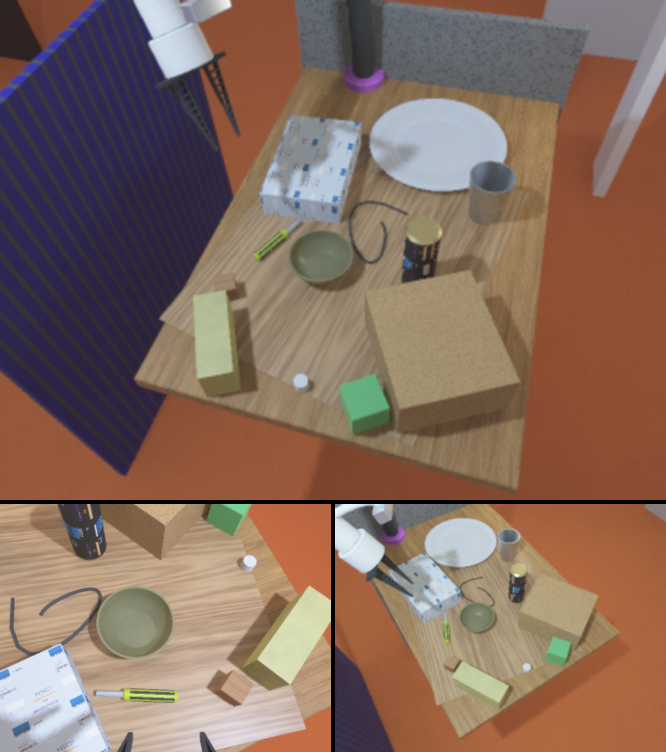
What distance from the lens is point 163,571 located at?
46.9 centimetres

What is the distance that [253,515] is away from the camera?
1.507 m

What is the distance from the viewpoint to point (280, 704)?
0.413 m

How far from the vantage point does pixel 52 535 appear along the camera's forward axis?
1.552 ft

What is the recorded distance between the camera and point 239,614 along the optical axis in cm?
45.5

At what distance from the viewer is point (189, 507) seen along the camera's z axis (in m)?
0.429

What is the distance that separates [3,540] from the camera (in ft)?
1.516

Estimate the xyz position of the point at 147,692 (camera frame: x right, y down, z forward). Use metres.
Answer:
(-0.024, 0.086, 0.386)

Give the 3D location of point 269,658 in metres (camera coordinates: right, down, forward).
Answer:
(0.132, 0.039, 0.369)

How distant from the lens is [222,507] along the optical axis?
0.463 metres

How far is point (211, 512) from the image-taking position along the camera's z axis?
48.4cm
